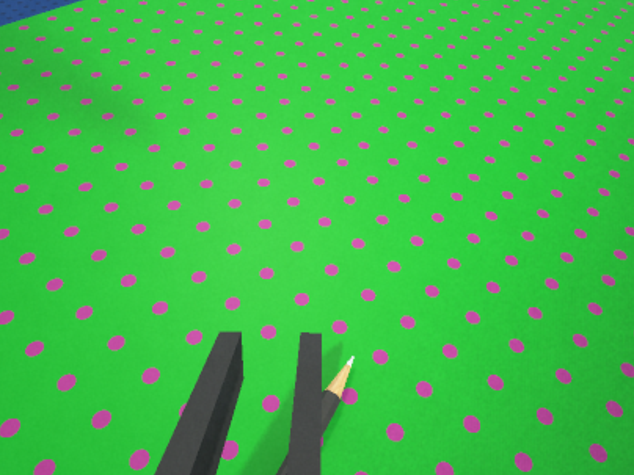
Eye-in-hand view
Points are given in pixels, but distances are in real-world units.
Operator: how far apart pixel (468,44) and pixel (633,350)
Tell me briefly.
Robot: About 11.2 inches.
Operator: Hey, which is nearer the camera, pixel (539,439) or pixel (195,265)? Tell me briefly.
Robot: Pixel (539,439), by the look of it.
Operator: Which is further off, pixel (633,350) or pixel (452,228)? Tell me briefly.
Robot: That would be pixel (452,228).
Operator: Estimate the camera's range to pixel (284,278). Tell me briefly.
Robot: 8.4 inches, roughly.
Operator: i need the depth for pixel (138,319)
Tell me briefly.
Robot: 7.7 inches.
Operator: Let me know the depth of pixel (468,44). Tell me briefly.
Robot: That's 14.8 inches.
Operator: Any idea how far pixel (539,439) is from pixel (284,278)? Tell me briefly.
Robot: It comes to 5.1 inches.
